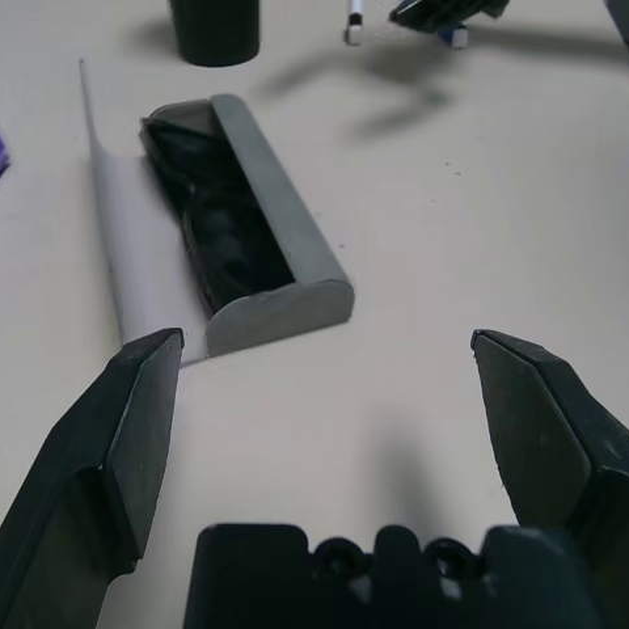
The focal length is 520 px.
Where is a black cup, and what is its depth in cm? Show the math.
Pixel: (216, 32)
Edge pixels: (176, 33), (258, 33)
Span in the image = 258 − 176 = 82 px
Actual span ≈ 5.7 cm
Depth = focal length × actual span / span in the image = 520 × 5.7 / 82 = 36.1 cm
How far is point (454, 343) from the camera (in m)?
0.189
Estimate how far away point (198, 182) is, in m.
0.221
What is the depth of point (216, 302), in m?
0.179
